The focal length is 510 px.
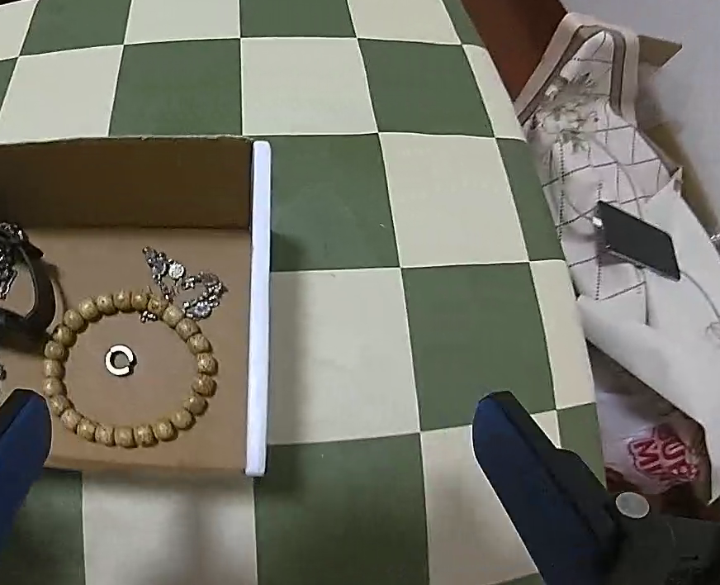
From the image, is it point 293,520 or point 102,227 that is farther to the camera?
point 102,227

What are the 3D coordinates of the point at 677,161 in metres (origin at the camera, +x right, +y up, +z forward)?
(0.516, 0.188, 0.678)

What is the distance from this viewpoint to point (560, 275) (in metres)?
0.266

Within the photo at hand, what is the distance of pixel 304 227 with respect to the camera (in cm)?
24.5

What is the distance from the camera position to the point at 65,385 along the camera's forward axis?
19.5 centimetres

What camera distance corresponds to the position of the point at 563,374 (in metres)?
0.247

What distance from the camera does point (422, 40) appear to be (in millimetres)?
308

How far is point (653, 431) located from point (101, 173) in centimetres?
64.8

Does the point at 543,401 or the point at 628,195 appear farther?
the point at 628,195

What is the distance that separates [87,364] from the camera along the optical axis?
0.657 feet

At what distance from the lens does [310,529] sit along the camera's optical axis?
200 millimetres

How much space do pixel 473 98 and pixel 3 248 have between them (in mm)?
280

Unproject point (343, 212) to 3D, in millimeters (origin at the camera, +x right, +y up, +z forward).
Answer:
(-8, 39, 252)

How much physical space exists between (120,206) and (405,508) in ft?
0.605

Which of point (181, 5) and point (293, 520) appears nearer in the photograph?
point (293, 520)

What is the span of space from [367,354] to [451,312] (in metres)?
0.047

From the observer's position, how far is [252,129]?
258 mm
